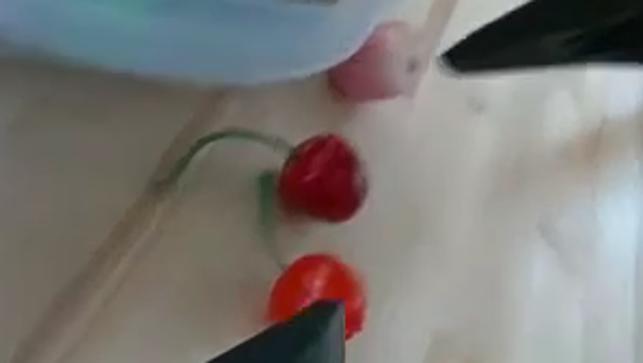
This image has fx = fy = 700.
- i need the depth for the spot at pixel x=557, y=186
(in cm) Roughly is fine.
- 35 cm.
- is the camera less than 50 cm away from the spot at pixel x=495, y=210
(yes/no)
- Yes.
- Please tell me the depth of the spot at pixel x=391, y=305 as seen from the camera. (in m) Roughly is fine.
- 0.23 m.
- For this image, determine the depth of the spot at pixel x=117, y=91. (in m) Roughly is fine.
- 0.19 m.
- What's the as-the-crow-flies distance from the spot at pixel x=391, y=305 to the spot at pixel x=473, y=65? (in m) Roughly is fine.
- 0.08 m.
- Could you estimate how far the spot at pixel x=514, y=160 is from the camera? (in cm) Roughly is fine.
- 33 cm.
